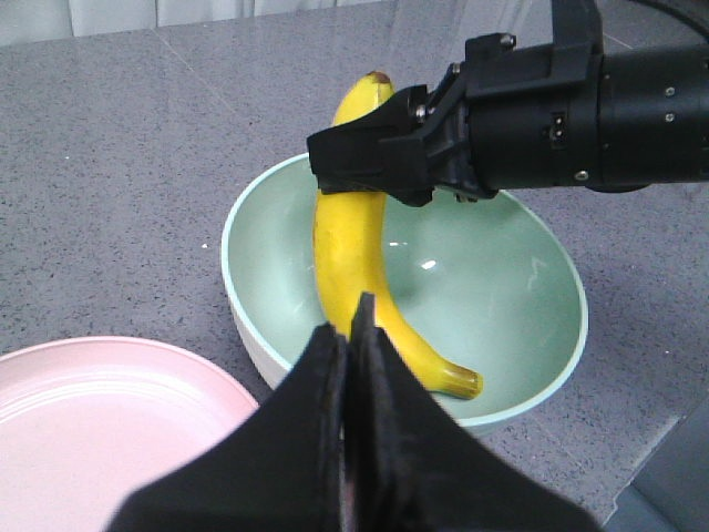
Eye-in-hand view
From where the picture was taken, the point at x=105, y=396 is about 296 mm away.
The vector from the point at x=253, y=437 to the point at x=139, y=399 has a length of 255 mm.
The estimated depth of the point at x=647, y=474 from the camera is 335 mm.
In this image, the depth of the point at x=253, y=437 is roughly 73 mm.
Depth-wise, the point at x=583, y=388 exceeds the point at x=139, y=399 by 72 mm.
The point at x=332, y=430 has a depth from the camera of 86 mm.
